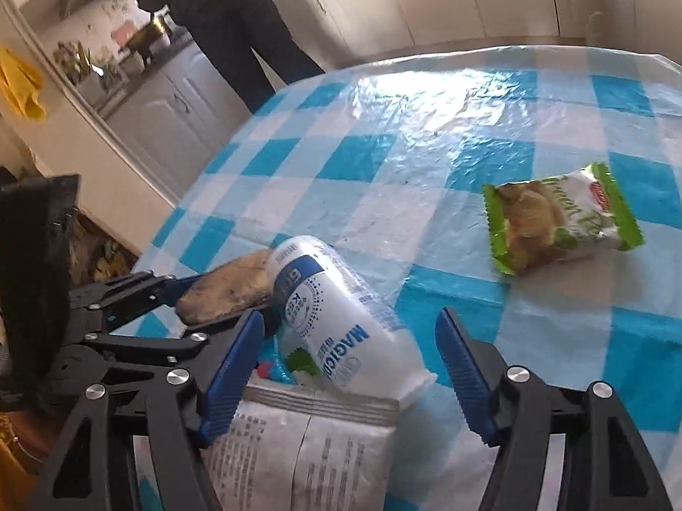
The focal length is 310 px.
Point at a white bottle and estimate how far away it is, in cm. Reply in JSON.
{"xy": [355, 336], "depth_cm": 11.5}
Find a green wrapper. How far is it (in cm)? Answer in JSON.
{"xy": [573, 215], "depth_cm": 12.4}
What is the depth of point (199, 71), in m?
1.287
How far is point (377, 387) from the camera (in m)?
0.108
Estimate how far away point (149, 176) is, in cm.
93.4
